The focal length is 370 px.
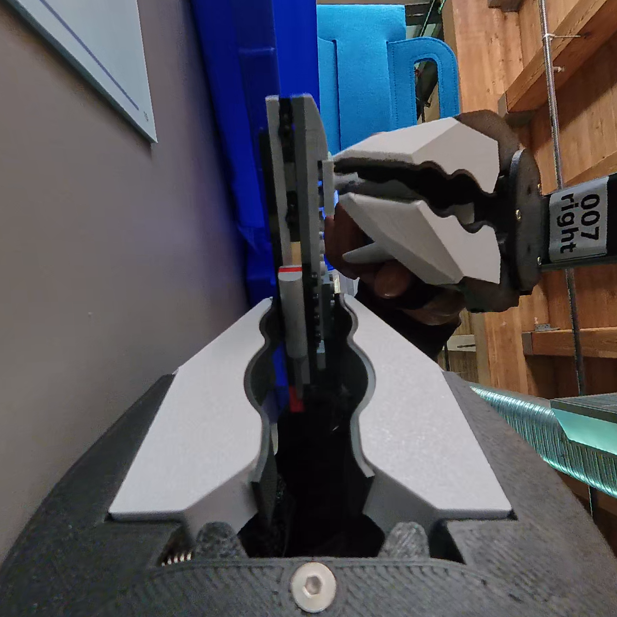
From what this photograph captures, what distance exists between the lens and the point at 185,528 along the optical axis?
2.37 inches

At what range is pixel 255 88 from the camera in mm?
263

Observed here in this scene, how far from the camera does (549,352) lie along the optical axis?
339.0cm

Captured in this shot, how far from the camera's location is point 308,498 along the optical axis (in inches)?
12.19

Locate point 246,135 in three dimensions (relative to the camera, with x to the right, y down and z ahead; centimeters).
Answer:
(-4.5, -12.6, 28.7)

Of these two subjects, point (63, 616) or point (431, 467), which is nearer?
point (63, 616)

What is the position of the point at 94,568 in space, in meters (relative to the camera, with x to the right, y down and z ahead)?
(-0.032, 0.039, 0.053)

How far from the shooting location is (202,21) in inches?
9.82

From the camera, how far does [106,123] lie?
111 millimetres

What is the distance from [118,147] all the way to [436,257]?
0.111 metres

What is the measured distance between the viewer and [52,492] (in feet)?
0.213

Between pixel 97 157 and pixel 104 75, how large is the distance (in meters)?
0.025

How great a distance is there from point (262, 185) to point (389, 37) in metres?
0.483

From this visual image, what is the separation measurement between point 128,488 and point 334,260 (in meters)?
0.191

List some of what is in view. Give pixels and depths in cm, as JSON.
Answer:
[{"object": "lego model", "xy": [293, 191], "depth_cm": 11.7}]

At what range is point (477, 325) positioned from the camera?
4001 millimetres
